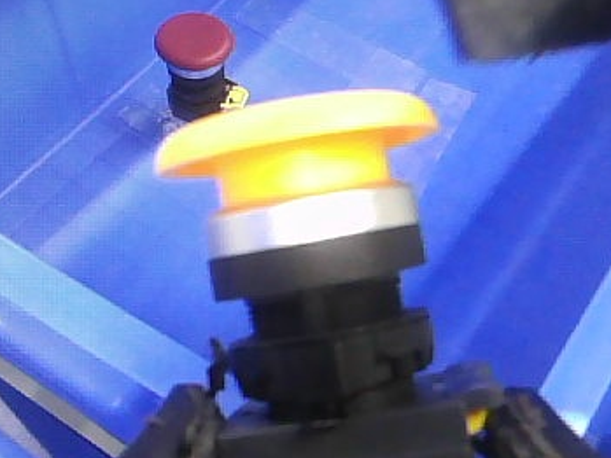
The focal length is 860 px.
From the camera's viewpoint, the farther of the surface at <494, 158> and the surface at <356, 345> is the surface at <494, 158>.
From where the picture was taken, the surface at <184, 49> is about 42.6 centimetres away.
Measured in 3D, the distance from the surface at <380, 30> to the surface at <541, 90> is 10.7 centimetres.
The straight-line distance between the surface at <380, 289> and the surface at <151, 123> is 40.3 centimetres.
Between the surface at <380, 30> and the surface at <380, 289>, the one closer to the camera is the surface at <380, 289>.
Seen from the camera, the surface at <541, 90> lies at a depth of 50.9 centimetres.
